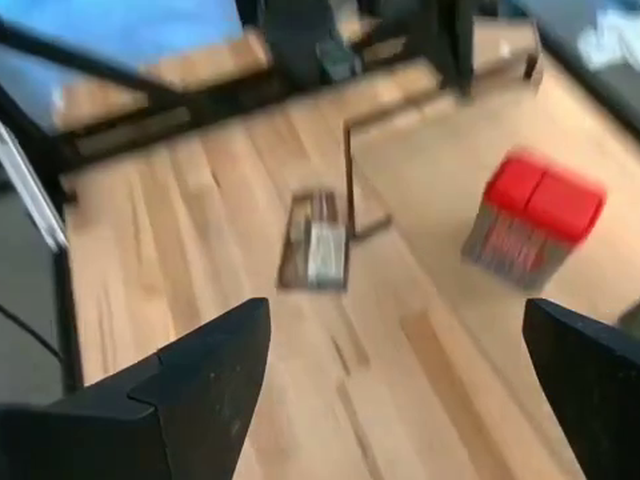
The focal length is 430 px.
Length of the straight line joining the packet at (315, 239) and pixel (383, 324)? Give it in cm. approx. 12.7 centimeters
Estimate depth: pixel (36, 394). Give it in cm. approx. 45.4 centimeters
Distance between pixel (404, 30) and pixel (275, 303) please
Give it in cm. approx. 32.1 centimeters
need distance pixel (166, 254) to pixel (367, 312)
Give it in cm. approx. 24.9 centimeters
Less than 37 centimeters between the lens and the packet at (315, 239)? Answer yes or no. no
